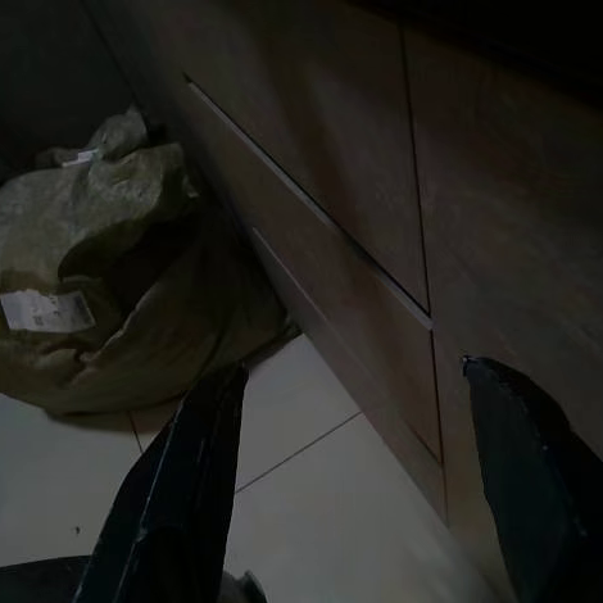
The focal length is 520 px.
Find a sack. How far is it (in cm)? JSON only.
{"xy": [85, 284], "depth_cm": 76.1}
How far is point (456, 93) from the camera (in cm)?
17.4
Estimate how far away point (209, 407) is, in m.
0.09
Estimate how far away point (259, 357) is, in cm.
104.7
